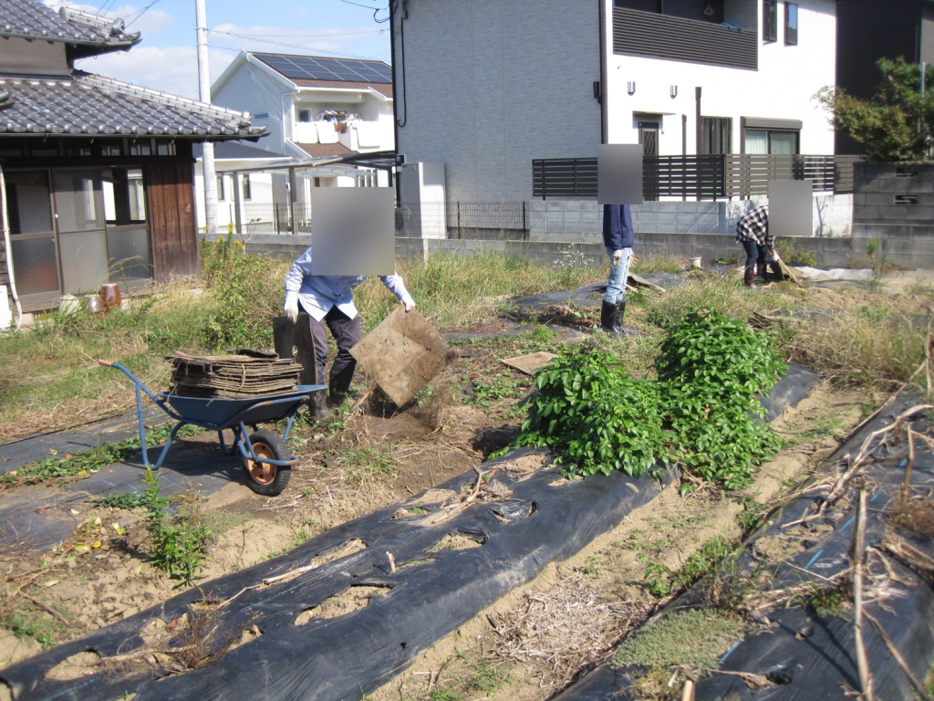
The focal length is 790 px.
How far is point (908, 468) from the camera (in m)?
3.649
